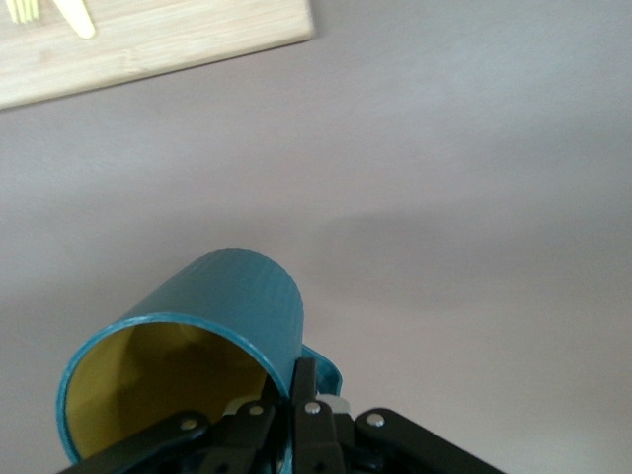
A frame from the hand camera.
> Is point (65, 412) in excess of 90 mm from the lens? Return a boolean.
True
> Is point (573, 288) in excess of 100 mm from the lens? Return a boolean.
True
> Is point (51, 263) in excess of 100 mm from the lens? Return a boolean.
True
